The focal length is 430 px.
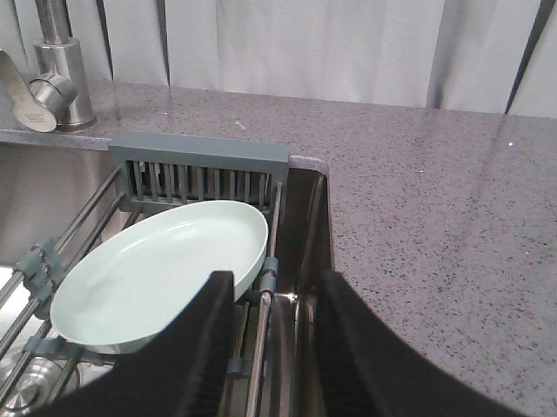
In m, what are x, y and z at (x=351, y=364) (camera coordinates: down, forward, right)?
(0.030, 0.077, 0.013)

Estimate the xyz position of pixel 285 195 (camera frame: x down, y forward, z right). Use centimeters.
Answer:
(-0.3, 47.1, 0.8)

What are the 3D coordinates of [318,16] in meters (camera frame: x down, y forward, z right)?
(-0.242, 0.570, 0.053)

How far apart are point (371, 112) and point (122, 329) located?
42.7cm

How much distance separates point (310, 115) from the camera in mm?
579

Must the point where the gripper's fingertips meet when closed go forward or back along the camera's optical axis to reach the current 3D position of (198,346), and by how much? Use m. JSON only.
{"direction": "back", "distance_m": 0.043}

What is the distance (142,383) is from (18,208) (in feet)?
1.83

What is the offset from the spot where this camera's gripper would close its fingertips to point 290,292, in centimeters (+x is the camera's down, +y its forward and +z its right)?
(8.1, 37.9, 1.4)

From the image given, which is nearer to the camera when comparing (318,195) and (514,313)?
(514,313)

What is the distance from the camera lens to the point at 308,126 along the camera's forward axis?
1.796 ft

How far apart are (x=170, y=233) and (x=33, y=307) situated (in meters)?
0.13

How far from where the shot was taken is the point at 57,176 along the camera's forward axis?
506mm

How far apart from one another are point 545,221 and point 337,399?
37.3 cm

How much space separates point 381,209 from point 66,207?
37.8 cm

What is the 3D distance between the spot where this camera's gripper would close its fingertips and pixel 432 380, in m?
0.06

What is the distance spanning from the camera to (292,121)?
557 mm

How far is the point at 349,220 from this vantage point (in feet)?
1.24

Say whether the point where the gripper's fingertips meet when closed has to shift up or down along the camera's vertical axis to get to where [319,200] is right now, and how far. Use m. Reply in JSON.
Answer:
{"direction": "up", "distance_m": 0.027}

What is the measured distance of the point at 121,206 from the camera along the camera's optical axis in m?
0.48

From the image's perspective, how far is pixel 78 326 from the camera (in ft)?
1.08

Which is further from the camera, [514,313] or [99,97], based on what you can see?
[99,97]

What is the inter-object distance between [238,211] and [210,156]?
0.09 metres

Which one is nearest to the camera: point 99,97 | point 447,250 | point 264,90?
point 447,250

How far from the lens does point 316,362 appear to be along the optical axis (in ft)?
0.94

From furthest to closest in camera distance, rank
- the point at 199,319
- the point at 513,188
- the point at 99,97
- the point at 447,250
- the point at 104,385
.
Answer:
1. the point at 99,97
2. the point at 513,188
3. the point at 447,250
4. the point at 199,319
5. the point at 104,385

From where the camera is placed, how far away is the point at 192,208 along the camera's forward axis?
0.44m

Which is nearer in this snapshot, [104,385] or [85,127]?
[104,385]
